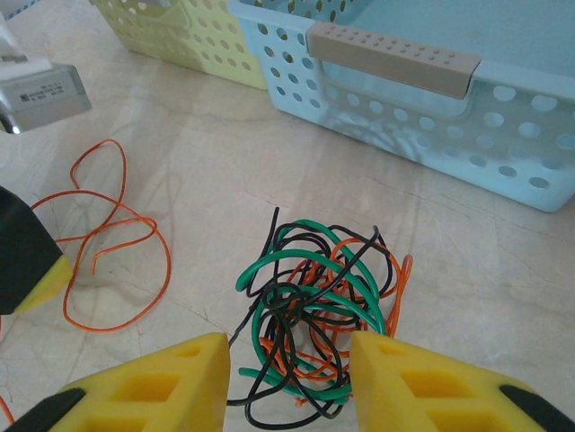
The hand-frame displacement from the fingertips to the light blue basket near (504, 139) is 99 mm right, 33 mm up and 92 mm forward.
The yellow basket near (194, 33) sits 259 mm from the gripper's fingertips.
